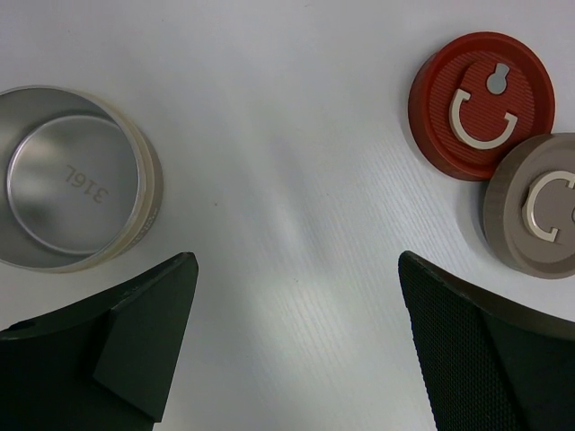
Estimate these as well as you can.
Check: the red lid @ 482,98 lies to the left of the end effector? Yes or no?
No.

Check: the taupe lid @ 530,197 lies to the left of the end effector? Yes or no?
No.

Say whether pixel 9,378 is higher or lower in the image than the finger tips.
In the image, pixel 9,378 appears lower than the finger tips.

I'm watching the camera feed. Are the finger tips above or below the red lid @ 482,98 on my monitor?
In the 2D image, the finger tips are below the red lid @ 482,98.

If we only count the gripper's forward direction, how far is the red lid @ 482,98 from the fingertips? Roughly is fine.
It's 167 millimeters.

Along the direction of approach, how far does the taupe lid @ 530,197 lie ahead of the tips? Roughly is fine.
100 millimeters along the approach axis.

